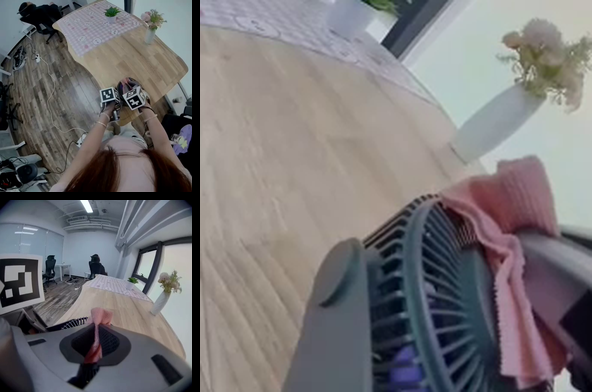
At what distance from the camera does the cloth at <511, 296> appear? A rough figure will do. Estimated at 103 mm.
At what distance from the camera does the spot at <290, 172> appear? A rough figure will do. Estimated at 202 mm.
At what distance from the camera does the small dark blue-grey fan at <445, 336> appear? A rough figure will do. Estimated at 82 mm.
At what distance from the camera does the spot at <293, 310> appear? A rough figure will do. Estimated at 131 mm.
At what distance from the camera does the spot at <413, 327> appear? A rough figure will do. Estimated at 95 mm.
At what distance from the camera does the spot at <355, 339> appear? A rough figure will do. Estimated at 85 mm.
